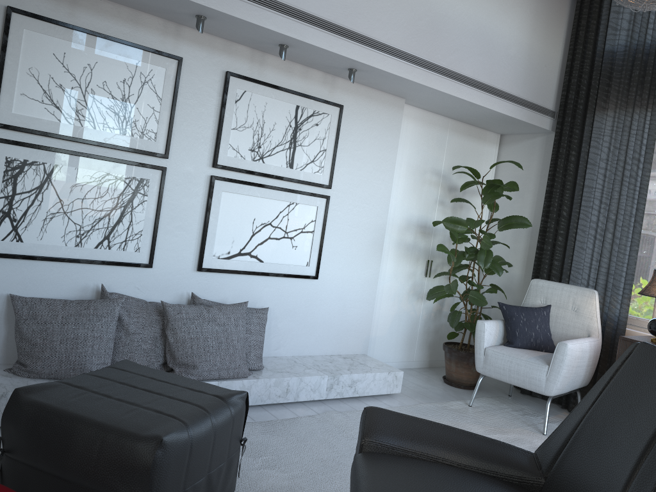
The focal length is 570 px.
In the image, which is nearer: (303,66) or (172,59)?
(172,59)

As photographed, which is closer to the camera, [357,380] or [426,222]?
[357,380]

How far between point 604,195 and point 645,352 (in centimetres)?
243

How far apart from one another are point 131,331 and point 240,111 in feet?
4.22

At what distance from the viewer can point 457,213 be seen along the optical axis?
436cm

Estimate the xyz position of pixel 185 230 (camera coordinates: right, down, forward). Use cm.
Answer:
(-76, 4, 301)

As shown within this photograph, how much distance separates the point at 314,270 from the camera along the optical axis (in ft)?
11.5

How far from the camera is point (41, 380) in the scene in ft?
7.98

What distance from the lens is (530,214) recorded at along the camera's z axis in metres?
4.28

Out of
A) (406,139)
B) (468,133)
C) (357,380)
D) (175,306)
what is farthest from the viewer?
(468,133)

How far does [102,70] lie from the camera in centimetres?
268

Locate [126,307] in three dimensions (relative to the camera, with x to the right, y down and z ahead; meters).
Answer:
(-0.97, 0.41, 2.74)

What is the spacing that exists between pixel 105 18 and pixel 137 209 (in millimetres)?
915

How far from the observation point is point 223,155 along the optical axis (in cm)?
308

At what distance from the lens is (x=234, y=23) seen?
275cm

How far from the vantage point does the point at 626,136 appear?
360 centimetres

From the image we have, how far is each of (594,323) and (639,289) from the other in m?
0.38

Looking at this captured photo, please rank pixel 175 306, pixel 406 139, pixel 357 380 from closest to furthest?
pixel 175 306
pixel 357 380
pixel 406 139

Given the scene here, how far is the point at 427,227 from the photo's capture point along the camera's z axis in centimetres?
419

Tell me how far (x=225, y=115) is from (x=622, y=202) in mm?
2532

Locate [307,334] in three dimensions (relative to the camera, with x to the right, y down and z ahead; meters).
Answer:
(-0.13, 0.69, 3.53)

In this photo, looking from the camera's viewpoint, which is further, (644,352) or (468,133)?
(468,133)

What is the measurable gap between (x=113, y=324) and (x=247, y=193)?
1.01 metres
